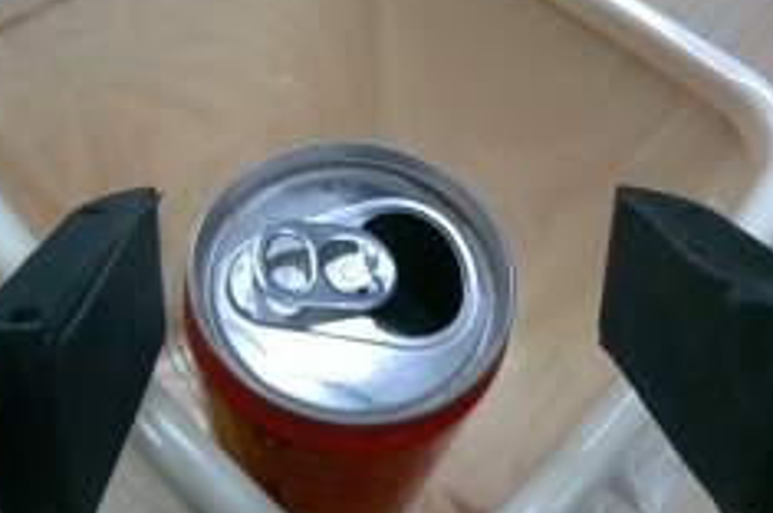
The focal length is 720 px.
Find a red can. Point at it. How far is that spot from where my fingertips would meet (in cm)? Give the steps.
Where the fingertips would meet: at (393, 235), depth: about 11.4 cm
Red can: at (350, 264), depth: about 11.9 cm
Forward = object depth - fingertip depth = 11.9 - 11.4 = 0.5 cm
Right of the fingertips: about -0.7 cm
Down from the fingertips: about 0.5 cm
Total distance = sqrt(forward^2 + right^2 + down^2) = sqrt(0.5^2 + (-0.7)^2 + 0.5^2) = 1.0 cm
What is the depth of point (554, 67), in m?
0.202
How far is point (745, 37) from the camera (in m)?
0.412
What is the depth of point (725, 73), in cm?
16.6
